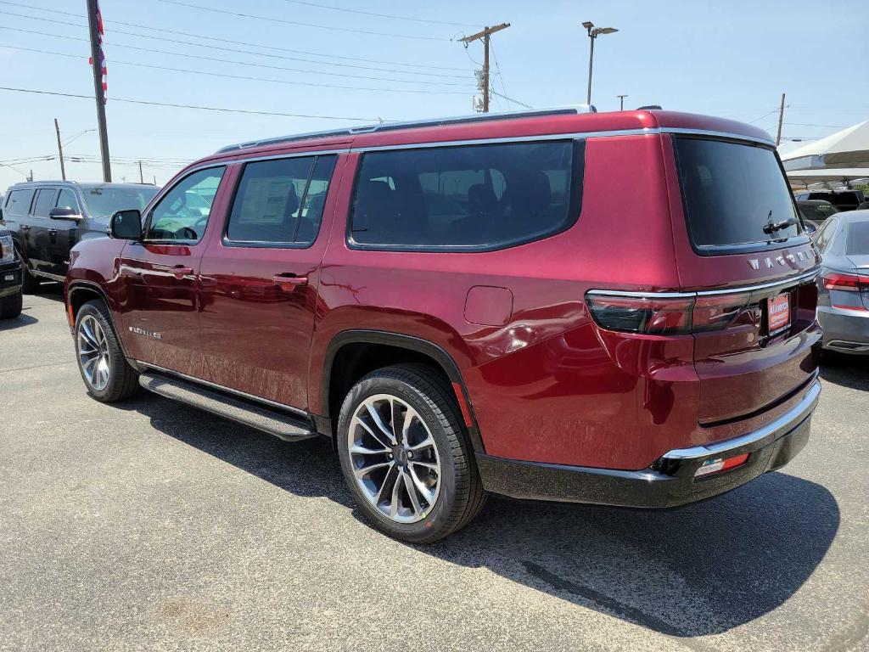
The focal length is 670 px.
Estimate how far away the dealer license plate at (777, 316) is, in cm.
276.6
